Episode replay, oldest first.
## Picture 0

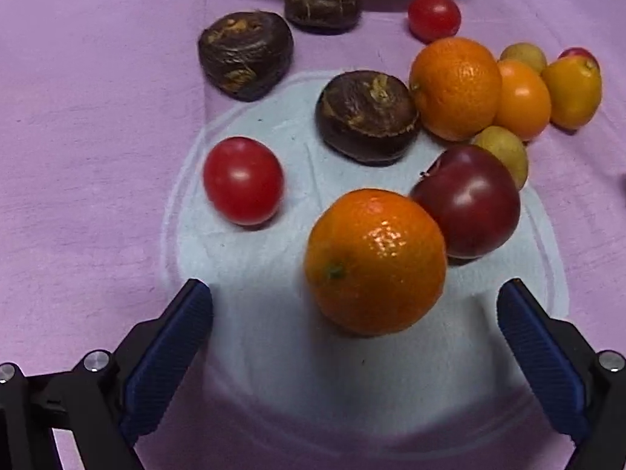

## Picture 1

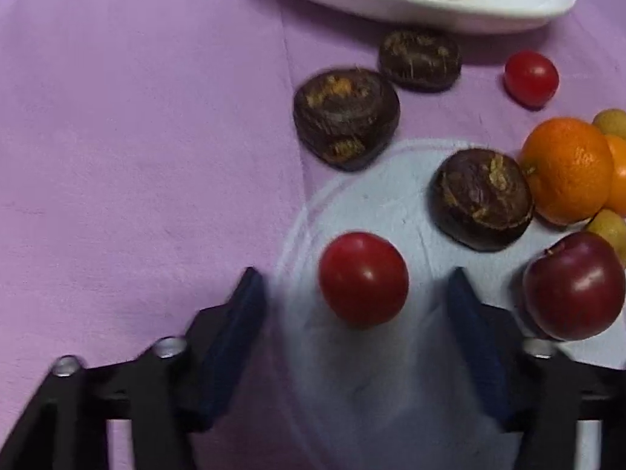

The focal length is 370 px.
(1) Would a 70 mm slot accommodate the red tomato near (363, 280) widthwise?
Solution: Yes.
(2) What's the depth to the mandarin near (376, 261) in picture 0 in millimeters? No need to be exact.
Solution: Approx. 93 mm.
